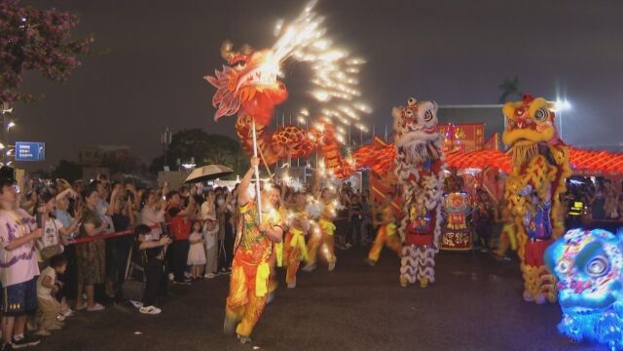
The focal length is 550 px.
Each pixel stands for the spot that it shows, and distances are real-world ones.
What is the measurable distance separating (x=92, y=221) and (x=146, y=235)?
0.70 meters

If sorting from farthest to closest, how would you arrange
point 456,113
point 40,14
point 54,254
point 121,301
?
1. point 456,113
2. point 121,301
3. point 54,254
4. point 40,14

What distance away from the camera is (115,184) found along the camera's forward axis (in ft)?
25.7

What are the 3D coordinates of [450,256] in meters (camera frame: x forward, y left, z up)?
(12.09, -3.07, -1.80)

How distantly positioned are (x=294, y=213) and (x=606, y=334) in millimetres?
5435

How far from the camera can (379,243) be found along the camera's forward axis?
10805mm

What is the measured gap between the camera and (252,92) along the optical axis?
17.9ft

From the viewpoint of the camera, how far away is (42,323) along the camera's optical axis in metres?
5.92

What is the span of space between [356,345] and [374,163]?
23.3 feet

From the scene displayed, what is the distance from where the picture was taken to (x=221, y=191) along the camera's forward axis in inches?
414

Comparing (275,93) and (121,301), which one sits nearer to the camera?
(275,93)

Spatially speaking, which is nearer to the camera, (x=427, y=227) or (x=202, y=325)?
(x=202, y=325)

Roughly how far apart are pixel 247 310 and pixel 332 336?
3.23ft

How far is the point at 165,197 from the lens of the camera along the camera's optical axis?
31.4 ft

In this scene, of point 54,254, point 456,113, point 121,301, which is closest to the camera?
point 54,254

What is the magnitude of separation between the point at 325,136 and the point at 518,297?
615cm

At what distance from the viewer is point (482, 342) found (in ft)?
18.2

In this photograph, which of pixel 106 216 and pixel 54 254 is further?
pixel 106 216

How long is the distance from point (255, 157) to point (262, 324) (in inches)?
83.4

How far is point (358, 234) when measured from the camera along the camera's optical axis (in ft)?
49.3

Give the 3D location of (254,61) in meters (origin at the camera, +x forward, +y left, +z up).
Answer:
(5.48, 0.57, 1.14)

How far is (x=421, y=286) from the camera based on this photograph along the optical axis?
27.9 feet

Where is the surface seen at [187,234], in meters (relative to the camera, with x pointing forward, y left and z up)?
(8.74, 1.98, -0.94)
